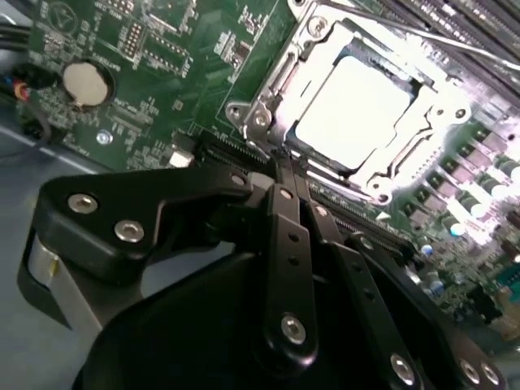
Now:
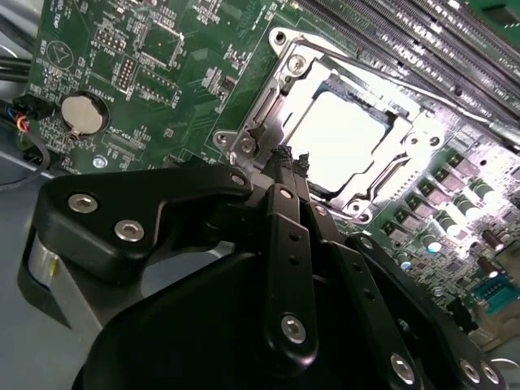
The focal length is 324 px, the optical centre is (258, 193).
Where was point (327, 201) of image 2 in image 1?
[345, 178]
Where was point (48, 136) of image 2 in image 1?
[49, 109]
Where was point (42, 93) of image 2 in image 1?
[43, 61]
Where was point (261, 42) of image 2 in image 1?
[278, 4]
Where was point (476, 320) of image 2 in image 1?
[500, 307]
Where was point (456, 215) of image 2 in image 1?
[480, 195]
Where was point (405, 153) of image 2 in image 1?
[430, 127]
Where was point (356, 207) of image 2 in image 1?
[376, 186]
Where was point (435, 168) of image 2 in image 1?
[459, 143]
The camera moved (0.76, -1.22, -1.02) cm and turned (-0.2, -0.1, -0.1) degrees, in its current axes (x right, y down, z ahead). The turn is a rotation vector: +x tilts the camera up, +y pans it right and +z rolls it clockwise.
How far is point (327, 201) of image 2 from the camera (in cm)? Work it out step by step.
Same point in image 1: (345, 178)
Lens distortion: small
Corrected for the turn = (345, 178) rotated by (0.2, 0.1, 0.1) degrees = (346, 177)
Disparity in y = 177 − 201 = -24 px
Pixels from centre = 177 − 193 = -16 px
Depth = (focal length × move down − pixels from centre × move ahead) / disparity = (324 × (-1.22) − (-16) × (-1.02)) / (-24) = (-395.28 − 16.32) / (-24) = -411.6 / (-24) = 17.2 cm
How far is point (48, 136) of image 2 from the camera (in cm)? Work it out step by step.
Same point in image 1: (49, 109)
Lens distortion: small
Corrected for the turn = (49, 109) rotated by (0.2, 0.1, 0.1) degrees = (50, 108)
Disparity in y = 108 − 136 = -28 px
Pixels from centre = 108 − 193 = -85 px
Depth = (focal length × move down − pixels from centre × move ahead) / disparity = (324 × (-1.22) − (-85) × (-1.02)) / (-28) = (-395.28 − 86.7) / (-28) = -481.98 / (-28) = 17.2 cm
